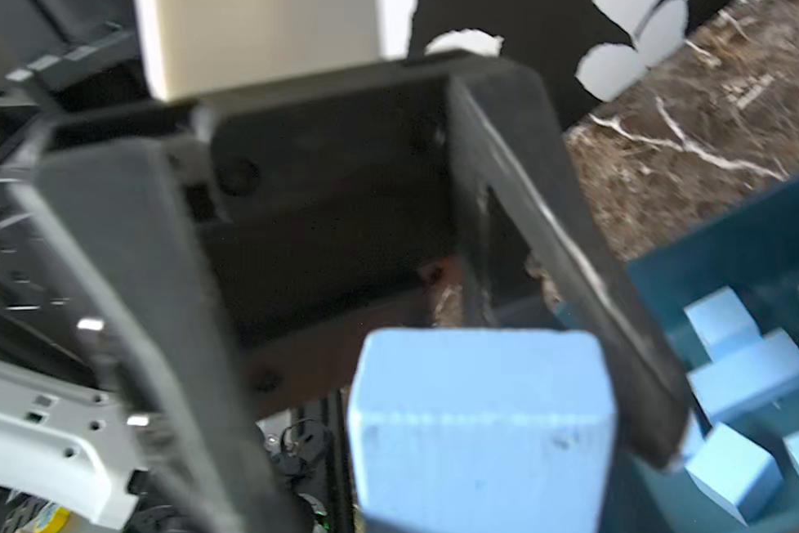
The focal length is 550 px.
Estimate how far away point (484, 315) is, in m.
0.14
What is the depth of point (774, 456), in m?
0.29
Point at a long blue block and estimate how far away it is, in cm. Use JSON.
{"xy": [480, 502], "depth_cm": 6.5}
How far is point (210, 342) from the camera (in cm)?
7.3
